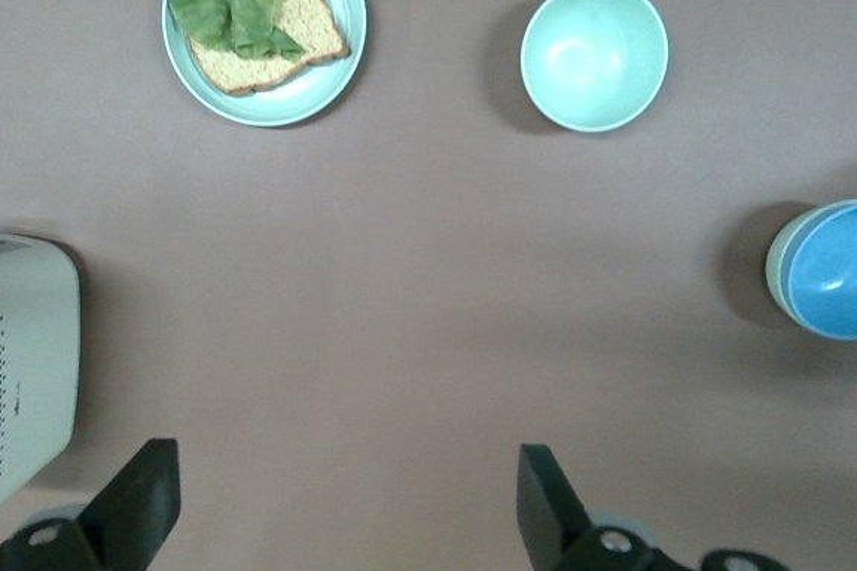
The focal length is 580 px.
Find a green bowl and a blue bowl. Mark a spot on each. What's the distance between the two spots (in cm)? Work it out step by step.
Green bowl: at (774, 266), depth ≈ 57.1 cm
Blue bowl: at (819, 275), depth ≈ 57.9 cm
Offset in the image plane ≈ 5.2 cm
Depth offset = 57.9 - 57.1 = 0.8 cm
Distance = √(offset in the image plane² + depth offset²) = √(5.2² + 0.8²) = 5.3 cm
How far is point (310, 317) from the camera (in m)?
0.626
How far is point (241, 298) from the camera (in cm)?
62.5
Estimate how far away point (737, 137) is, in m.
0.588
